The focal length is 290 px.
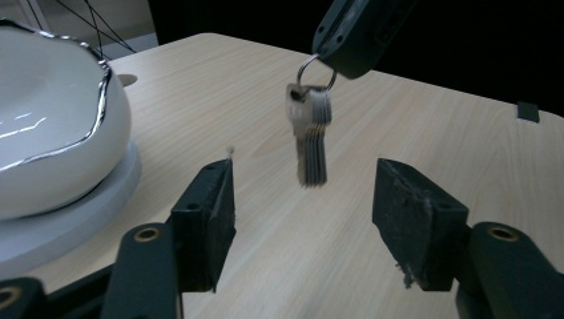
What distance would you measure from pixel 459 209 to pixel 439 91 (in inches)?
15.95

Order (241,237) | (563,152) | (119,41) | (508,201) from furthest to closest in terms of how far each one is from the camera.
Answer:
(119,41), (563,152), (508,201), (241,237)

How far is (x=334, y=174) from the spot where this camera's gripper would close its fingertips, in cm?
15.2

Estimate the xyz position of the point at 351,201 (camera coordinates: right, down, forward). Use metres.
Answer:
(0.057, 0.034, 0.235)

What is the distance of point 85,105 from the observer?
209mm

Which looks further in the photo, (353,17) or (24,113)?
(24,113)

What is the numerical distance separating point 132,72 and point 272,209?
1.087ft

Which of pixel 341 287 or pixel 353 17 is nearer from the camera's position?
pixel 353 17

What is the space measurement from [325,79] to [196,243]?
392 millimetres

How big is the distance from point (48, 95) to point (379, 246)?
268mm

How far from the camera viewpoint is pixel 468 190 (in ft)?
0.817

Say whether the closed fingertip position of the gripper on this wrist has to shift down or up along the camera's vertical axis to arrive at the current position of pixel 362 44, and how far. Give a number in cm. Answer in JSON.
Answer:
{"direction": "up", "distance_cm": 5.4}

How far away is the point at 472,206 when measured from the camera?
0.234m

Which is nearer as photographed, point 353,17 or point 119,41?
point 353,17

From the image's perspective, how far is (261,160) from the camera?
0.273m

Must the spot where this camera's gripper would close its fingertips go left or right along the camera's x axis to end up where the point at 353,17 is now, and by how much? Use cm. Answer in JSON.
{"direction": "right", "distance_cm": 1.8}

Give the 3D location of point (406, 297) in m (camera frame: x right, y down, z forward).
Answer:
(0.075, 0.083, 0.174)

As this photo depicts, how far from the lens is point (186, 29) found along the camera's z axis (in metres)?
1.203

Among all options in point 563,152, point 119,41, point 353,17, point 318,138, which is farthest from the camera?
point 119,41

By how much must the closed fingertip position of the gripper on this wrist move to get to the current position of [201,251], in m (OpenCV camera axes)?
(-0.029, 0.015, -0.043)

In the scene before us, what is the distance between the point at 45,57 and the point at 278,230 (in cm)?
20.7

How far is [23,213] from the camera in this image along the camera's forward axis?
0.559 ft

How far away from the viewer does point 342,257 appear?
0.194 m

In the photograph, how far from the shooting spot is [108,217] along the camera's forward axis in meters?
0.208

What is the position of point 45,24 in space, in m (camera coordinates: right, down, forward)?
(-1.017, -0.583, 1.234)

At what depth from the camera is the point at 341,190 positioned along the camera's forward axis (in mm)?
244

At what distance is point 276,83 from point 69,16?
1.393 m
